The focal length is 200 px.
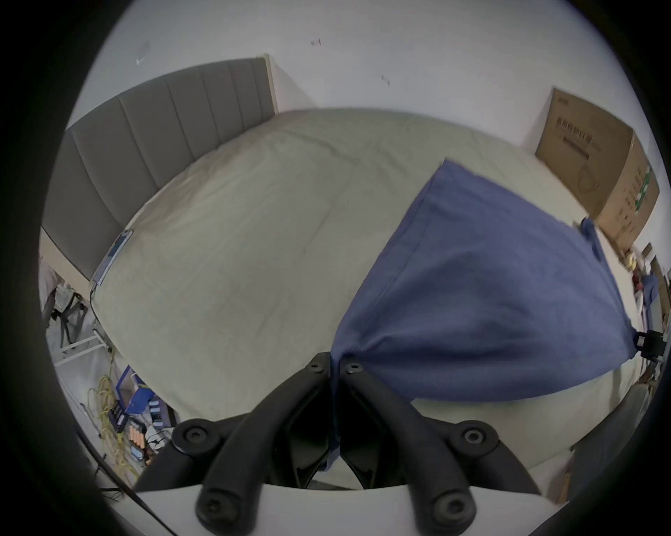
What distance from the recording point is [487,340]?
135 mm

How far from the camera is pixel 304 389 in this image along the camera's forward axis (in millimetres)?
71

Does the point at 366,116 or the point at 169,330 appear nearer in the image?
the point at 169,330

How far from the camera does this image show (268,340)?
0.161m

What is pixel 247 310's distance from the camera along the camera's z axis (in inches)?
7.03

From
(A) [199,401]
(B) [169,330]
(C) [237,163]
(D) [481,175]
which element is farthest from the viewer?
(C) [237,163]

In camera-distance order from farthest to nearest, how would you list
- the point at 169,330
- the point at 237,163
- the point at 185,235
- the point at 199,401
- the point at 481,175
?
the point at 237,163, the point at 481,175, the point at 185,235, the point at 169,330, the point at 199,401

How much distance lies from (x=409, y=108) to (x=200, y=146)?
93.6 centimetres

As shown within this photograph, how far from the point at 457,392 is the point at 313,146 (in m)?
0.512

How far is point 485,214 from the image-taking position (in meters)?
0.238

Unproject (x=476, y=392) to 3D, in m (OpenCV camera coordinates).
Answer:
(0.114, 0.101, 0.113)

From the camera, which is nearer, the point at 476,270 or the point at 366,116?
the point at 476,270

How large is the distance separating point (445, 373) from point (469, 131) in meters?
0.986

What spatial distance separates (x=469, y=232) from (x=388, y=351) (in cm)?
19.1

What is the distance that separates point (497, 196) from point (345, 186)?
0.282 meters

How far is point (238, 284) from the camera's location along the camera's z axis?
0.646 ft

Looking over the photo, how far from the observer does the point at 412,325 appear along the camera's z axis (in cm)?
14.8

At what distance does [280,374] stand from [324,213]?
0.198m

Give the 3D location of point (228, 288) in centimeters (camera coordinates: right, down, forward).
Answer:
(-11.8, 2.1, 19.5)

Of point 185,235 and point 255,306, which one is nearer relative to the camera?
point 255,306

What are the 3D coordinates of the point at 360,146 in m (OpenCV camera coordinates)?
(0.056, -0.284, 0.401)

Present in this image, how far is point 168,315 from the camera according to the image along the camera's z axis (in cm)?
17.5

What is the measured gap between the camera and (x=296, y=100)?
0.797 metres
